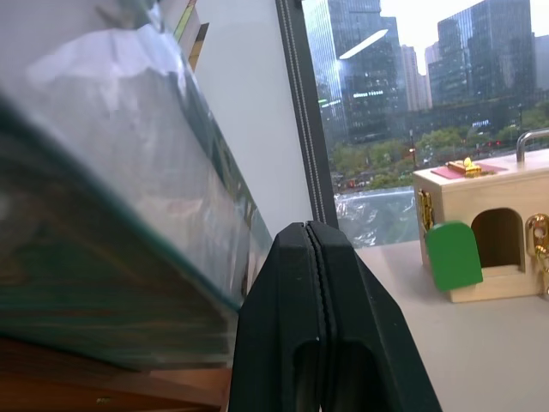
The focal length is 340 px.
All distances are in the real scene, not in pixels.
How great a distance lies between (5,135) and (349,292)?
0.06 m

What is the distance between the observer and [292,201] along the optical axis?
74.9cm

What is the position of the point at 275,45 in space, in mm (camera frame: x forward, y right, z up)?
(721, 1, 348)

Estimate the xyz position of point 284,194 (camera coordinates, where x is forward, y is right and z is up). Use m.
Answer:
(0.742, 0.019, 0.031)

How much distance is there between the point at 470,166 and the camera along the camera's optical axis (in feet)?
1.22

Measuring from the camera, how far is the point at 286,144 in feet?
2.40

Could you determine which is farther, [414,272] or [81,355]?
[414,272]

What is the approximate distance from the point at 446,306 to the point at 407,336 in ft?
1.18

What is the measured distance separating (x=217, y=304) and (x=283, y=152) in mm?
665

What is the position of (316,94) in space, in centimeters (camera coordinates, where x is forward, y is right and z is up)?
(75.7, 9.3, 25.5)

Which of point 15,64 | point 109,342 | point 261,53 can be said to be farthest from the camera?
point 261,53

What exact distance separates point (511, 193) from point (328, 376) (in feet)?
1.13

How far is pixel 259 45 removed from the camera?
71.4 centimetres

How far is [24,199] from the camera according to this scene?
0.177 ft

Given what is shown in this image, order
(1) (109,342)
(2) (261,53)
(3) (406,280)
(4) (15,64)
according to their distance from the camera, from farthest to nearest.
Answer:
(2) (261,53)
(3) (406,280)
(1) (109,342)
(4) (15,64)

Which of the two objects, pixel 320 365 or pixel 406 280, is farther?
pixel 406 280

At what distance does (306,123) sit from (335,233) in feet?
2.30

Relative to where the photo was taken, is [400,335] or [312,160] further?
[312,160]

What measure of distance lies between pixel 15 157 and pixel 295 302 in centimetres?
5.0

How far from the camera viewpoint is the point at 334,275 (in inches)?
2.68

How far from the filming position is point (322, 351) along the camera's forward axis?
0.06 metres

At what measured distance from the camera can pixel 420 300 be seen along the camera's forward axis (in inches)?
15.44

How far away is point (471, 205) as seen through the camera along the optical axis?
1.102 feet
